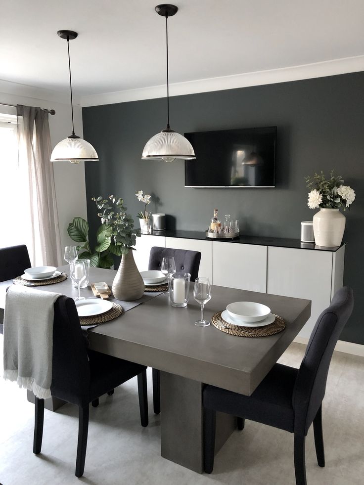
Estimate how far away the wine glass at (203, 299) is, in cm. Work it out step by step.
Edge pixels: (202, 277), (202, 326)
Physical span ≈ 24.2 cm
Span in pixels = 326 − 277 = 49 px
Focal length ≈ 400 px
Distance from the camera = focal length × physical span ÷ span in pixels = 400 × 24.2 ÷ 49 = 197.6 cm
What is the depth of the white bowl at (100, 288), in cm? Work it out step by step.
Edge pixels: (94, 287), (108, 287)
Physical span ≈ 9.4 cm
Span in pixels = 108 − 94 = 14 px
Distance from the camera = focal length × physical span ÷ span in pixels = 400 × 9.4 ÷ 14 = 268.6 cm
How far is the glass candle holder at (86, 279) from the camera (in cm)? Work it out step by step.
Edge pixels: (78, 259), (85, 288)
Physical span ≈ 18.5 cm
Span in pixels = √((85 − 78)² + (288 − 259)²) = 30 px
Distance from the camera = focal length × physical span ÷ span in pixels = 400 × 18.5 ÷ 30 = 246.7 cm
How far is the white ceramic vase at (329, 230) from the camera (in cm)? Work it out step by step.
Edge pixels: (329, 208), (329, 247)
Physical span ≈ 32.7 cm
Span in pixels = 247 − 208 = 39 px
Distance from the camera = focal length × physical span ÷ span in pixels = 400 × 32.7 ÷ 39 = 335.4 cm
